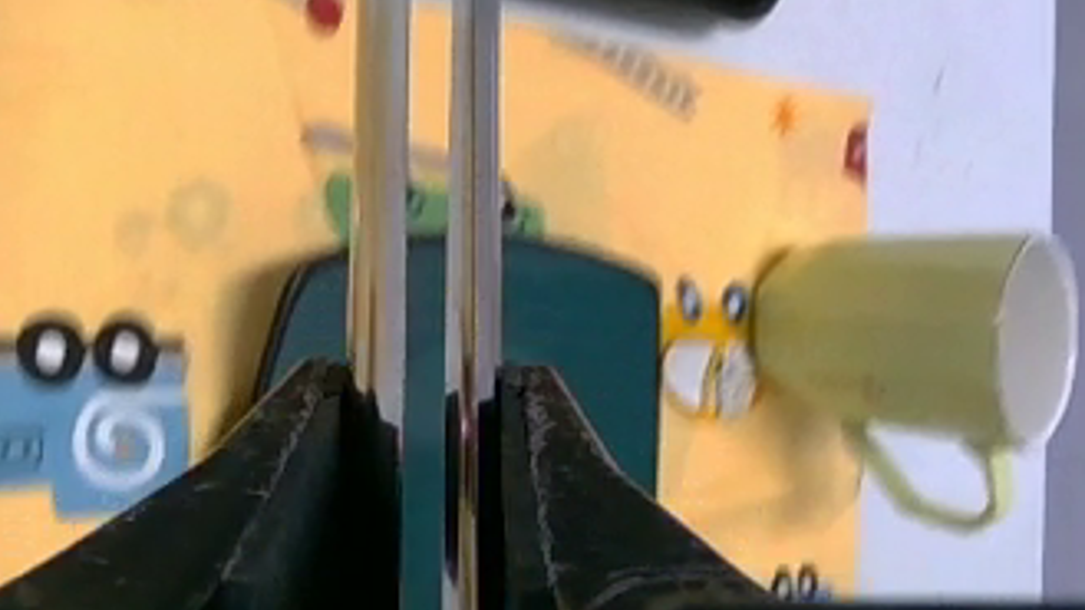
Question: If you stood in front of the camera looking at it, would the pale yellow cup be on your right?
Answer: no

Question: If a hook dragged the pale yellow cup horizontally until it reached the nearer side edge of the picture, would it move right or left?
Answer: right

